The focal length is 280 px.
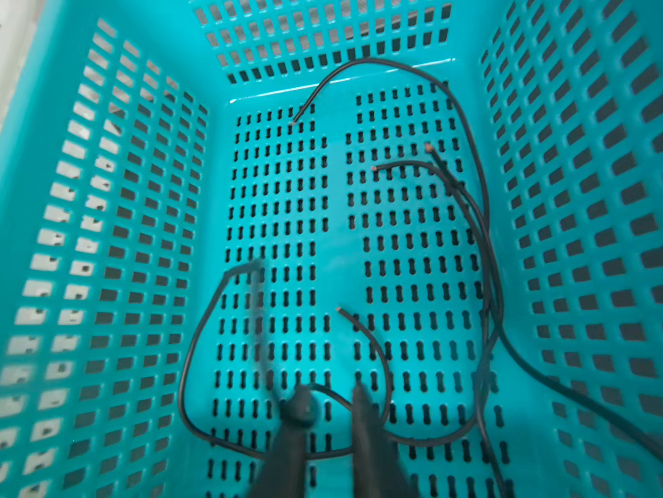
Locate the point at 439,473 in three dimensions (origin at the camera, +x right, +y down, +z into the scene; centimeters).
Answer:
(5.5, 10.8, 14.8)

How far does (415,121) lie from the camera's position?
0.643 ft

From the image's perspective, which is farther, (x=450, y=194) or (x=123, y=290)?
(x=450, y=194)

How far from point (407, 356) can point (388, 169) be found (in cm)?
11.3

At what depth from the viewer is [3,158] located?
11.4 centimetres

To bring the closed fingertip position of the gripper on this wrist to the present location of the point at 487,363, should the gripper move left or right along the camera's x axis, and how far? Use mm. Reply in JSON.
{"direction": "right", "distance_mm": 86}

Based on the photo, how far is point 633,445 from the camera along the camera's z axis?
0.330 ft

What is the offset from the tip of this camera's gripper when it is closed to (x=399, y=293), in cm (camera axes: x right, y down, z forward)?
(4.5, -2.3, 7.8)

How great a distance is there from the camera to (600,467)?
114mm

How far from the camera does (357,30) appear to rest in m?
0.18

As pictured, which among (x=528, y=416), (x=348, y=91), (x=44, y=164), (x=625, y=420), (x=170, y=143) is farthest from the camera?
(x=348, y=91)

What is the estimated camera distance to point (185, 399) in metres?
0.18

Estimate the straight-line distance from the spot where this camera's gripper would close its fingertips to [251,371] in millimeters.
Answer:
97

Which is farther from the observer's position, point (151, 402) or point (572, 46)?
point (151, 402)

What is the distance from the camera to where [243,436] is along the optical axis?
6.63 inches

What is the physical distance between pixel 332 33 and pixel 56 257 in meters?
0.20

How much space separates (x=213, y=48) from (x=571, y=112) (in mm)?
216

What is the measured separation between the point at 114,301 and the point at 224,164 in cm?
11.9

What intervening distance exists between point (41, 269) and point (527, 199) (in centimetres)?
22.9

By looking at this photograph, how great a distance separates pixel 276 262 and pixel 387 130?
118 millimetres

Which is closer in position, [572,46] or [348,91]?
[572,46]

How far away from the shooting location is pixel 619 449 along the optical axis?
0.10 metres

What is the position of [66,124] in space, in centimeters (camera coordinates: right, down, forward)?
(-12.8, -5.6, 13.1)

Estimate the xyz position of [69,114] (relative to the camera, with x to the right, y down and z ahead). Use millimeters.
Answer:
(-128, -61, 132)

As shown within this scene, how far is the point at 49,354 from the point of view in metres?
0.12

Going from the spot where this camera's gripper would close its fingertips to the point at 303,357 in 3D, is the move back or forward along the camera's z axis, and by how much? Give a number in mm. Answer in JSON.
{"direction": "forward", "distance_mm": 77}

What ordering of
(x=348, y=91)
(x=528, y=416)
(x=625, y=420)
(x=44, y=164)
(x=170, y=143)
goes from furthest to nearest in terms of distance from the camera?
(x=348, y=91) > (x=170, y=143) > (x=528, y=416) > (x=44, y=164) > (x=625, y=420)
